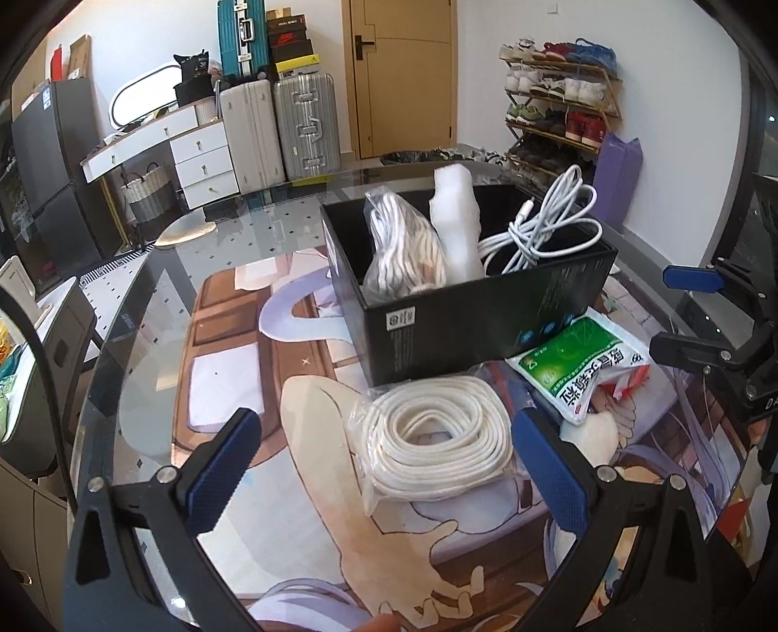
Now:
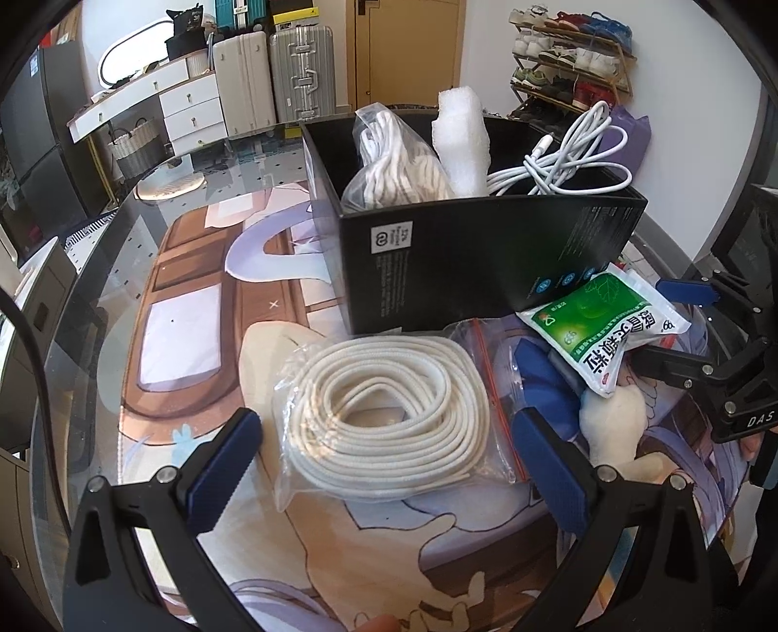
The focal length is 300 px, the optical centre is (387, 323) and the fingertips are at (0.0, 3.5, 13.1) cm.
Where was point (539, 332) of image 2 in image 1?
[524, 375]
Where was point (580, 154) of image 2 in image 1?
[555, 219]
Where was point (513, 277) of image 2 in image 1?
[501, 333]
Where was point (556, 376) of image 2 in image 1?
[538, 409]
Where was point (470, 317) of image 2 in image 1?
[466, 368]
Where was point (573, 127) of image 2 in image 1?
[549, 192]
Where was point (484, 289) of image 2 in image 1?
[478, 344]
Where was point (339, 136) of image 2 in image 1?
[353, 215]
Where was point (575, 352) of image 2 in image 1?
[553, 389]
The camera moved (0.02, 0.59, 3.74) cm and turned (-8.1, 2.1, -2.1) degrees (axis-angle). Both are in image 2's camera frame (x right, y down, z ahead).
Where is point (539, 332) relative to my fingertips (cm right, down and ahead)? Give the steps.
Same point in image 1: (524, 375)
Lens distortion: small
With the camera's turn undone = (524, 375) rotated by (8.1, -2.1, 2.1) degrees = (508, 336)
Shift in x = 508 - 539 = -31 px
Pixels from centre = 508 - 387 = 121 px
Depth = (focal length * move right - pixels from centre * move ahead) / shift = (300 * 0.02 - 121 * 3.74) / (-31) = (6 - 452.54) / (-31) = -446.54 / (-31) = 14.4 cm
Right of the camera ≈ 8.1 cm
Down from the camera ≈ 0.5 cm
From the fingertips = (right, down, depth) - fingertips = (8.1, 0.5, 14.4) - (0.0, 3.5, 13.1) = (8.1, -3.0, 1.3) cm
Between the fingers? no
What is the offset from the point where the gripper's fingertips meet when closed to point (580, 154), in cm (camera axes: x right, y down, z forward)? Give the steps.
Same point in image 1: (555, 219)
Lens distortion: too large to triangulate
Estimated depth ≈ 12.1 cm
Right of the camera ≈ 10.7 cm
Down from the camera ≈ -9.4 cm
From the fingertips = (right, down, depth) - fingertips = (10.7, -9.4, 12.1) - (0.0, 3.5, 13.1) = (10.7, -12.9, -1.0) cm
Between the fingers? no
